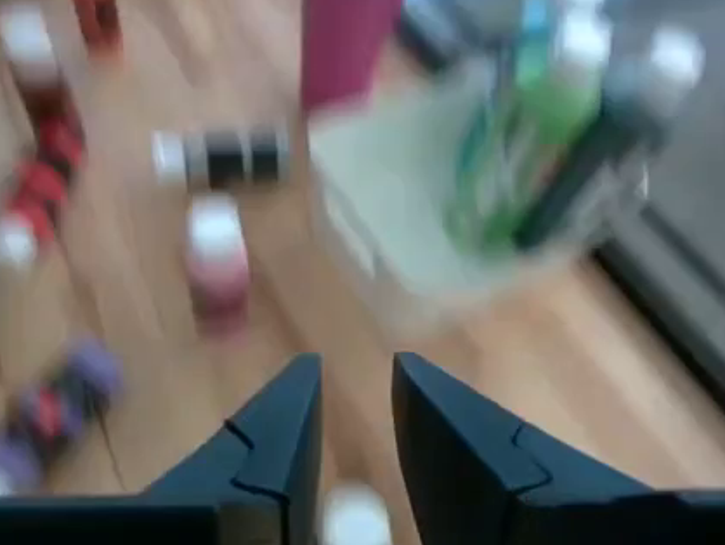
<question>How far must the arm move sideways so the gripper is aligned with the translucent white tray at (413,238)? Answer in a sentence.</question>
<answer>My estimate is 2.4 inches to the right.</answer>
<question>find the forward offset of the translucent white tray at (413,238) from the fingertips along the gripper's axis
Tell me briefly.</question>
<answer>Something like 12.0 inches.</answer>
